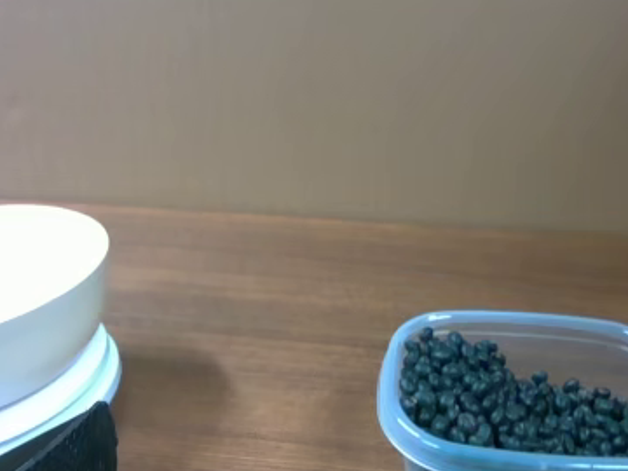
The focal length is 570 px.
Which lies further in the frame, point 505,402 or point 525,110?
point 525,110

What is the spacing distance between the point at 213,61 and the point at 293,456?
0.413 m

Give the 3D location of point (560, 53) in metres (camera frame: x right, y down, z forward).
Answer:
(0.241, -0.178, 0.523)

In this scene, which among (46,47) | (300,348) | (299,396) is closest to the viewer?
(299,396)

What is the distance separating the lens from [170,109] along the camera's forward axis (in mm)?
628

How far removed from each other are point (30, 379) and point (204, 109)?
36.8cm

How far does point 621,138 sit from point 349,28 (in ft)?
0.981

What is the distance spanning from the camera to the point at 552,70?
1.742ft

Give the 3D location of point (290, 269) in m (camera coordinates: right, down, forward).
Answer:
(-0.020, 0.032, 0.536)

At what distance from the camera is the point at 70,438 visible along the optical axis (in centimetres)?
8.8

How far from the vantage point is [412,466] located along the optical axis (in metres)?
0.254

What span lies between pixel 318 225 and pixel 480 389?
36.3 centimetres

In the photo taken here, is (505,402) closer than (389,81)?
Yes

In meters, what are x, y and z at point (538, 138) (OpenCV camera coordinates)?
(0.233, -0.101, 0.562)

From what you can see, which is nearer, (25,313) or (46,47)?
(25,313)

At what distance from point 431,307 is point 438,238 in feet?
0.457

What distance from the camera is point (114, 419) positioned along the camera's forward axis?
0.370 meters

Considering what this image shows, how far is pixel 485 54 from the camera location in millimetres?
538

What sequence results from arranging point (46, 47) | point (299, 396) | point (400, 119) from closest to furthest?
point (299, 396)
point (400, 119)
point (46, 47)

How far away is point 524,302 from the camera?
1.545 ft

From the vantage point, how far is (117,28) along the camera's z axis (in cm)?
60.2

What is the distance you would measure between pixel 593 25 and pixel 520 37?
0.069 metres

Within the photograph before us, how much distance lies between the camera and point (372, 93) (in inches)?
22.73
